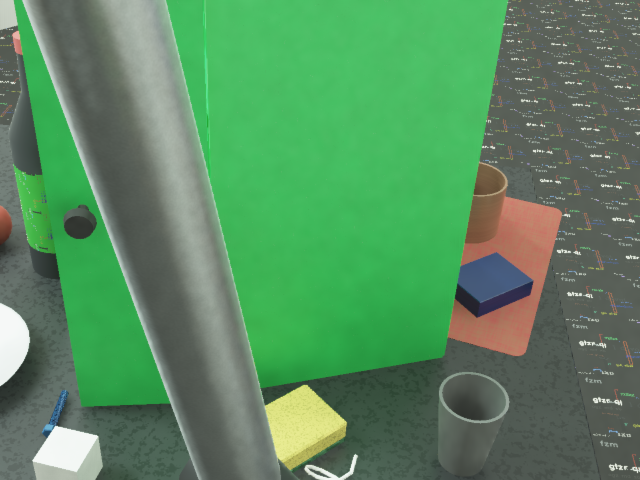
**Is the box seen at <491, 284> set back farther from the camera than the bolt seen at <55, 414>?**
Yep

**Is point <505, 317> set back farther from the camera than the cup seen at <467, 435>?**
Yep

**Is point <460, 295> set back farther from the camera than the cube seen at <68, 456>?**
Yep

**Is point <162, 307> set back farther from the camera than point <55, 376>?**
Nope

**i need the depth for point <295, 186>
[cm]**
About 77.5 centimeters

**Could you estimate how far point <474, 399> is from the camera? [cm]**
About 83.6 centimeters

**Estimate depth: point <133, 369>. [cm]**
About 85.3 centimeters

